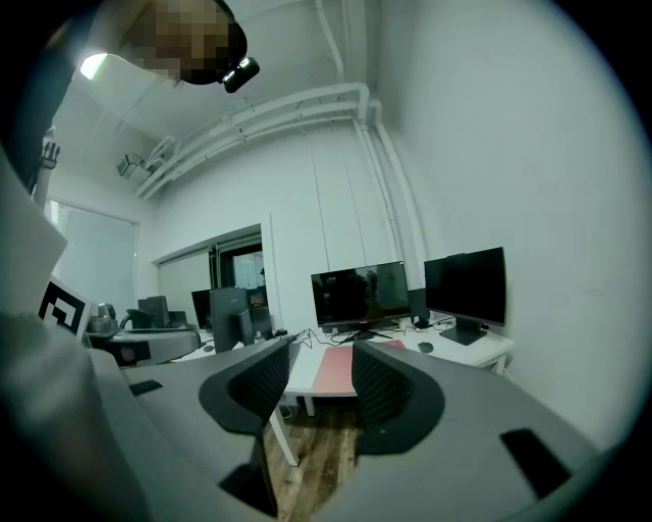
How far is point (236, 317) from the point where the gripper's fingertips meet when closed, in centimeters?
83.1

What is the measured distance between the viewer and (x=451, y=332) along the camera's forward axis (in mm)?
668

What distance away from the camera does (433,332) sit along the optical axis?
0.76 metres

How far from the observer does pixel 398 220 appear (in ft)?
3.83

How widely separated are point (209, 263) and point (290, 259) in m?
1.14

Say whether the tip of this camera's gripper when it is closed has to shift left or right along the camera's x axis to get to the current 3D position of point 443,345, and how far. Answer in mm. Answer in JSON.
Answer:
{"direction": "right", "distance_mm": 592}

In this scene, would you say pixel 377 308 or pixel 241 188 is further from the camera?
pixel 241 188

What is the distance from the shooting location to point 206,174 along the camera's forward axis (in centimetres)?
155.4

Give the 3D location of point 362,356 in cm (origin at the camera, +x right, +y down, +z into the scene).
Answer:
(2.5, 6.3, 9.5)

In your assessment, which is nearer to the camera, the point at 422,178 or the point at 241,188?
the point at 422,178

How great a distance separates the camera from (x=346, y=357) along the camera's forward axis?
714 mm

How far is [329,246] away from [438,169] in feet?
3.52

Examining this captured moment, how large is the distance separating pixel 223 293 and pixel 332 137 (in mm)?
1717

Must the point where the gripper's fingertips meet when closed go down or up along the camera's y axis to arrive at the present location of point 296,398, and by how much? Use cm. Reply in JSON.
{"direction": "down", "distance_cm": 52.2}

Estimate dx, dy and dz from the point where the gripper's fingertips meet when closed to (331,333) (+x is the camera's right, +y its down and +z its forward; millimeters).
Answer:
(53, 451, 959)

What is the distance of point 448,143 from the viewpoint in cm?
71.9

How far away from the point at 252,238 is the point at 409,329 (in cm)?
162.0

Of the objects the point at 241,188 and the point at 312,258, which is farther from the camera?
the point at 241,188

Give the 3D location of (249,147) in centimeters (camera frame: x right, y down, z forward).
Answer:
(-92.3, -142.5, 148.4)

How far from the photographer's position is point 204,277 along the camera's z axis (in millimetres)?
1589

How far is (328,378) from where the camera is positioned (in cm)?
55.3

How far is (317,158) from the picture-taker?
1333 mm

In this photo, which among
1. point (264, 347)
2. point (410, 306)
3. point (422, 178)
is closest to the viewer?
point (264, 347)

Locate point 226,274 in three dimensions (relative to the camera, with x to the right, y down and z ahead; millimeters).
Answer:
(-1152, 116, 1617)

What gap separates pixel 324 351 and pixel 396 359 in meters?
0.87

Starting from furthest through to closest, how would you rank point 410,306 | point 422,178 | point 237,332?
point 422,178 → point 410,306 → point 237,332

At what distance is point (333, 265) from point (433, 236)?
0.86 m
